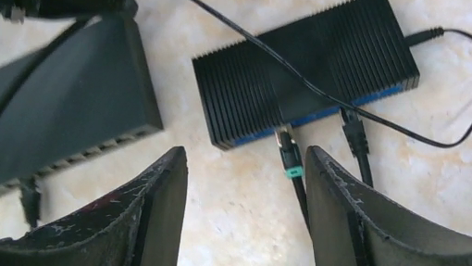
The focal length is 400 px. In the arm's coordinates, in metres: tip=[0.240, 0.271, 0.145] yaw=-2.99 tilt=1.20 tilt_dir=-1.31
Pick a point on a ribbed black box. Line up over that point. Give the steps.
Ribbed black box: at (342, 44)
Going straight down, the gripper lands at: (300, 187)
Gap right in the image: about 0.035 m
Gap up in the image: about 0.087 m
Image right, in the arm's axes = (cos(yaw), sin(yaw)) = (cos(-2.99), sin(-2.99)) = (-0.989, -0.151)
Image up, in the arm's axes = (-sin(yaw), cos(yaw)) = (0.151, -0.989)
Move = gap right * image right + gap up * image up = 0.035 * (-0.989, -0.151) + 0.087 * (0.151, -0.989) = (-0.021, -0.091) m
Target = tip + move = (0.240, 0.271) + (-0.021, -0.091) = (0.219, 0.180) m
Distance to move = sqrt((-0.021)^2 + (-0.091)^2) = 0.093 m
Already lined up (within 0.02 m)? 0.093 >= 0.02, so no
